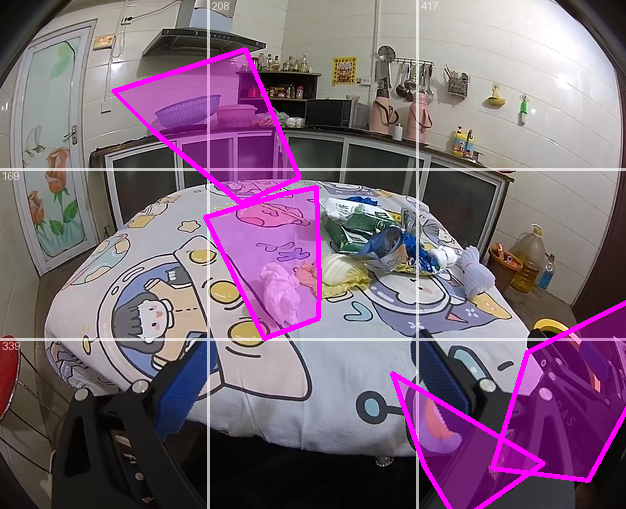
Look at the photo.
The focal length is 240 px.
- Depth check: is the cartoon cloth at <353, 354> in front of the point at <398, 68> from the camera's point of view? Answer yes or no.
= Yes
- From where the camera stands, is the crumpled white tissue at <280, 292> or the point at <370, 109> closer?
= crumpled white tissue at <280, 292>
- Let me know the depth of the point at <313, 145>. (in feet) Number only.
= 5.7
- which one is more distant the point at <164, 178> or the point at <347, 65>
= point at <347, 65>
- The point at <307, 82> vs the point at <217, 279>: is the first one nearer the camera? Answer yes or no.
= No
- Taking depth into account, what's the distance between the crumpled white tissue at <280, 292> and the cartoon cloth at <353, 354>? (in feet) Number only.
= 0.3
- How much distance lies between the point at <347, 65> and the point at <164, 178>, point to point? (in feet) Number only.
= 6.2
